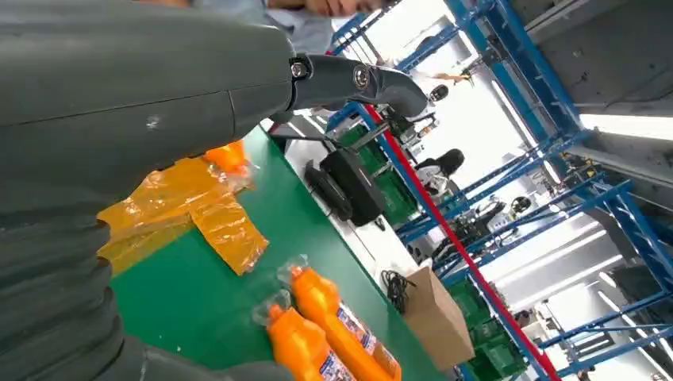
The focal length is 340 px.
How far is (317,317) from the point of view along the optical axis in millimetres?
524
